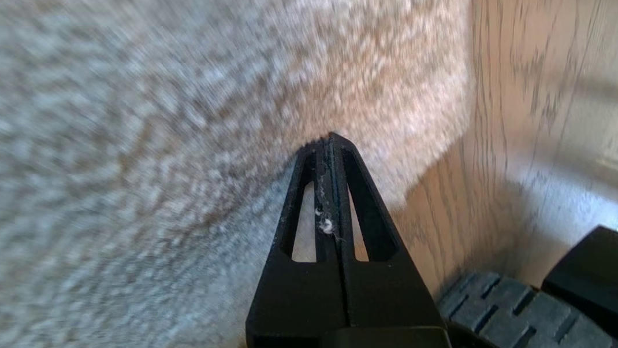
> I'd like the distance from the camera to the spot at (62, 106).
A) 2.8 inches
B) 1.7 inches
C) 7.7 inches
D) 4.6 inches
A) 2.8 inches
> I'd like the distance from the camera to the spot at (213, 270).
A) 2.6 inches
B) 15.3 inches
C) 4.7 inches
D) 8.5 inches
C) 4.7 inches
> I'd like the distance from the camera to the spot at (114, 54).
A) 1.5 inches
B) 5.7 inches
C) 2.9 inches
C) 2.9 inches
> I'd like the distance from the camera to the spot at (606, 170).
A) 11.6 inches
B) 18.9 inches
B) 18.9 inches
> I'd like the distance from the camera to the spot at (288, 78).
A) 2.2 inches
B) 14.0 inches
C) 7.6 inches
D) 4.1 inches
D) 4.1 inches
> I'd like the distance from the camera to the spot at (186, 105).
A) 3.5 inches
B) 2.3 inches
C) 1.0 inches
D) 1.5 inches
A) 3.5 inches
